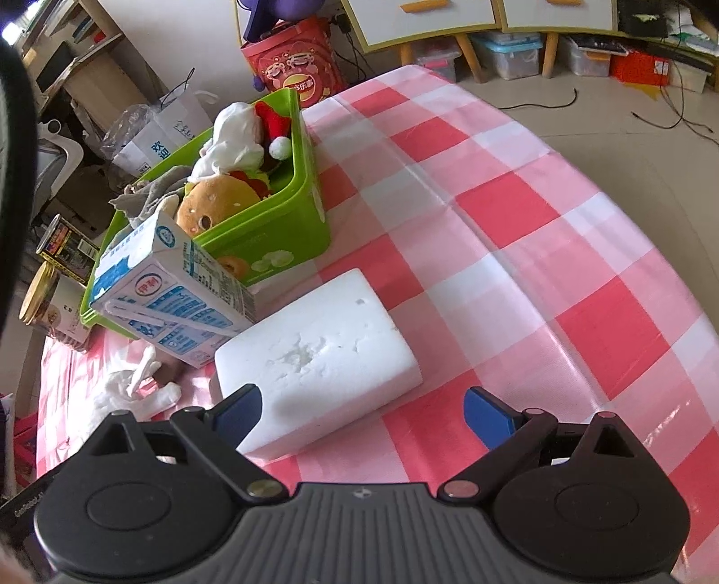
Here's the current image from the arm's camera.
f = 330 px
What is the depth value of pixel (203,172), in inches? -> Roughly 8.6 in.
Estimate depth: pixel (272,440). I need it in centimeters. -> Roughly 15.2 cm.
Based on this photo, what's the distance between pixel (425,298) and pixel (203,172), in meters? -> Roughly 0.187 m.
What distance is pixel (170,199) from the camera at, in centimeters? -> Roughly 23.8 cm.
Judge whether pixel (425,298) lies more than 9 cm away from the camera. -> Yes.
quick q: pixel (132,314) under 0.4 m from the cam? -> Yes.
